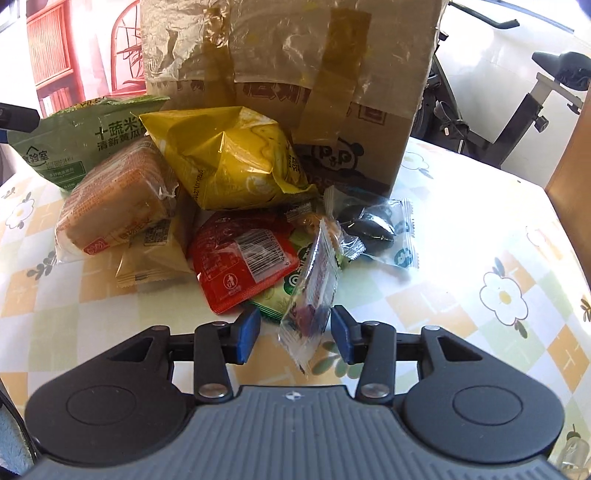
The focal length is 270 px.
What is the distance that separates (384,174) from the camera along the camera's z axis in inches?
8.32

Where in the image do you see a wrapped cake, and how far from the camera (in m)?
[115, 207], 0.146 m

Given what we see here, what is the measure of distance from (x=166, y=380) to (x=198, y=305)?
120 millimetres

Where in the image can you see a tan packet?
(154, 259)

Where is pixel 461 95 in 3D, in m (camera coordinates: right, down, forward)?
(0.810, -0.715, 1.004)

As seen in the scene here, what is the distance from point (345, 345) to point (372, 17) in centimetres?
19.2

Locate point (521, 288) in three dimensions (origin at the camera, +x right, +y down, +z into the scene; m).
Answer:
(0.209, 0.042, 0.185)

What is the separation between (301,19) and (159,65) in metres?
0.166

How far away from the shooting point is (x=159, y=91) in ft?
0.804

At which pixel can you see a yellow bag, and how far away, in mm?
[229,158], 147 mm

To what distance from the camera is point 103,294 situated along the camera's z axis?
0.169 metres

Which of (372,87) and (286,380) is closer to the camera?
(286,380)

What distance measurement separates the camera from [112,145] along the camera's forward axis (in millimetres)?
193

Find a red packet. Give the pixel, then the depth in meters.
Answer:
(240,259), 0.173 meters

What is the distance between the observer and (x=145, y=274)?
0.169 metres

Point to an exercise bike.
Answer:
(535, 92)

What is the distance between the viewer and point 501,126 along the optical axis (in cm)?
83.9

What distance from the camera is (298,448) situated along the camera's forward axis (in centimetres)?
3.9

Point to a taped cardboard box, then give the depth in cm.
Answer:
(296, 74), 18.0 cm

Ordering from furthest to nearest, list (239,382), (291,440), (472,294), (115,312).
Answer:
(472,294), (115,312), (239,382), (291,440)

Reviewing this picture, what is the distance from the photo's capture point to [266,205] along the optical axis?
0.184 meters

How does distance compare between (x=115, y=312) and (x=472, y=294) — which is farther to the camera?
(x=472, y=294)

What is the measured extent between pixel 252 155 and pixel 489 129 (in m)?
1.260
